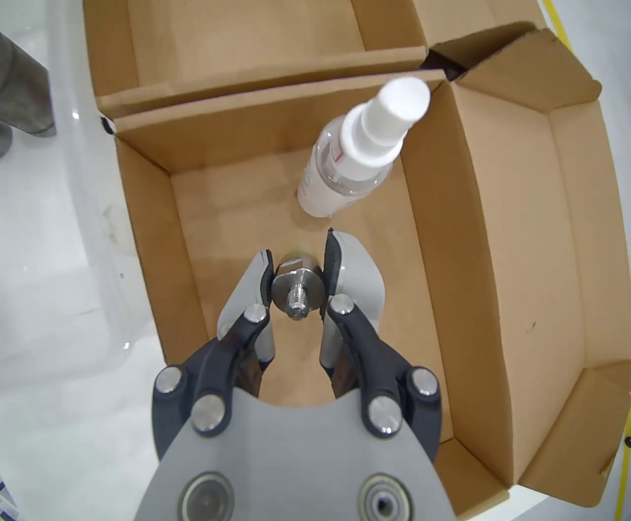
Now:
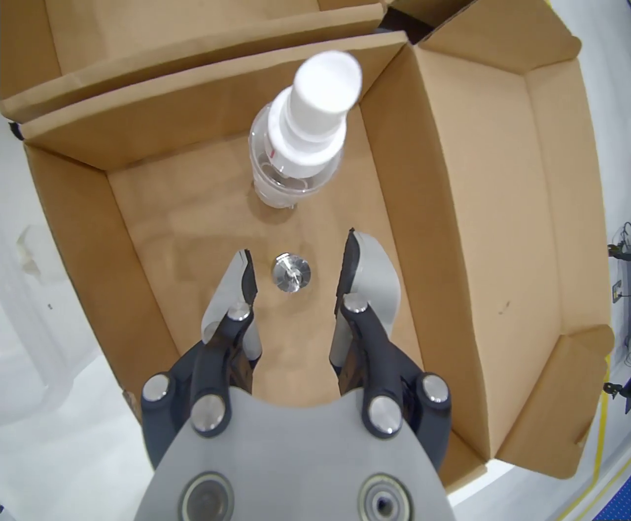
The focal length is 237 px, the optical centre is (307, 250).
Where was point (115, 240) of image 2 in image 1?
[171, 231]
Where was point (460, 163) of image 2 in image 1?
[489, 184]
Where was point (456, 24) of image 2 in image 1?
[489, 65]
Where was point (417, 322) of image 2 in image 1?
[442, 339]
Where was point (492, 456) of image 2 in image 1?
[515, 481]
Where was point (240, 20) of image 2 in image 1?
[296, 55]
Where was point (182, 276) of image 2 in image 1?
[223, 272]
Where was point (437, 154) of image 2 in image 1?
[469, 174]
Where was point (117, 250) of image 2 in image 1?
[172, 240]
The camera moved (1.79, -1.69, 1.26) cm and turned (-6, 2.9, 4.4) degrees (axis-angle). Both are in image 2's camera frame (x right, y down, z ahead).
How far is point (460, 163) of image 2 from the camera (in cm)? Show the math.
Same point in image 1: (489, 184)
Lens distortion: too large to triangulate
Depth by eye ≈ 14.8 cm
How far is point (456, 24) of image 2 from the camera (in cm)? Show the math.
Same point in image 1: (489, 65)
Lens distortion: too large to triangulate
Depth by eye ≈ 12.0 cm
